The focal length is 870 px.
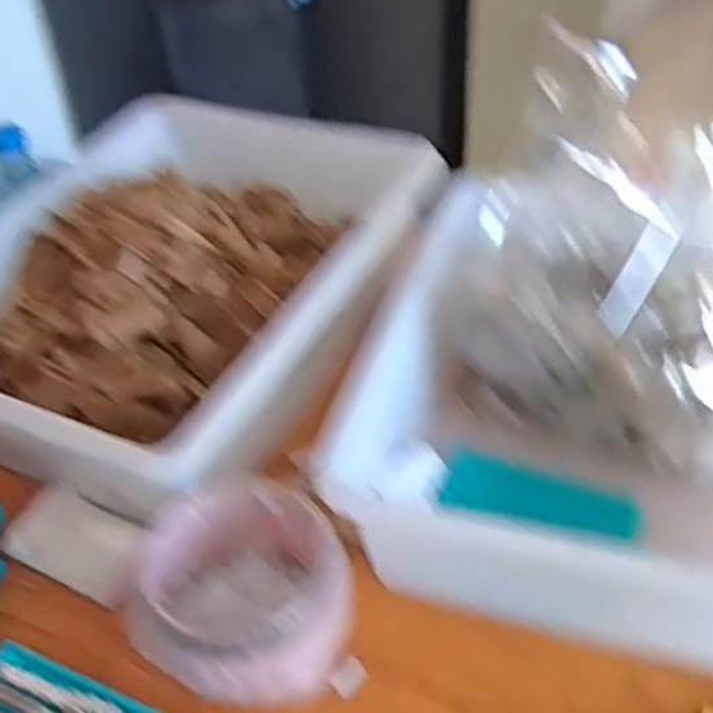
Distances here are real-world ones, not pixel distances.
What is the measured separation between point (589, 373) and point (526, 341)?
0.05 metres

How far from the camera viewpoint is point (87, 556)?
60.4 centimetres

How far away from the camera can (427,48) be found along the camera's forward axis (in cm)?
154.7

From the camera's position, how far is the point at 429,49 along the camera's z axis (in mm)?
1548

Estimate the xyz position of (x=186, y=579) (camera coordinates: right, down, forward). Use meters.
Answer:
(-0.111, 0.146, 0.557)

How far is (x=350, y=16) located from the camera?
1584 millimetres

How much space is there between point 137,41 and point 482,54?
0.58 meters

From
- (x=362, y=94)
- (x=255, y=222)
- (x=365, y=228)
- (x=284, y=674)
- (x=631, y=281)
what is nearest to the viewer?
(x=284, y=674)

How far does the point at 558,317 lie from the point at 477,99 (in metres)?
1.04

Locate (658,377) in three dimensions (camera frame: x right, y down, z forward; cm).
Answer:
(19.5, 1.4, 57.9)

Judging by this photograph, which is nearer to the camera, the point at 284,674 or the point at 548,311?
the point at 284,674

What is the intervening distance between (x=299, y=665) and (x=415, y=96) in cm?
128.2

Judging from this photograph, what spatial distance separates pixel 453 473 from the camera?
2.055 ft

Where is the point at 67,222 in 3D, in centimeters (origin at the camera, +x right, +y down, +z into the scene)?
(-23.1, -10.7, 69.3)

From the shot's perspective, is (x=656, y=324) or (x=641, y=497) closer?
(x=656, y=324)

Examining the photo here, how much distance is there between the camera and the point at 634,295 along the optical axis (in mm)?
558

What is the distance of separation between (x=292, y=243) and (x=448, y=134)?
896 millimetres

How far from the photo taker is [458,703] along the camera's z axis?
1.669ft

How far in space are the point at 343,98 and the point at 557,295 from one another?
1153 mm

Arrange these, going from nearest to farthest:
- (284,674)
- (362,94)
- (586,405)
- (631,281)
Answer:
(284,674) → (631,281) → (586,405) → (362,94)

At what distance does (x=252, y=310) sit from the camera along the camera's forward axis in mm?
676

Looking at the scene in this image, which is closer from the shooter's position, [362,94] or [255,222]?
[255,222]

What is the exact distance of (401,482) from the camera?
594 millimetres
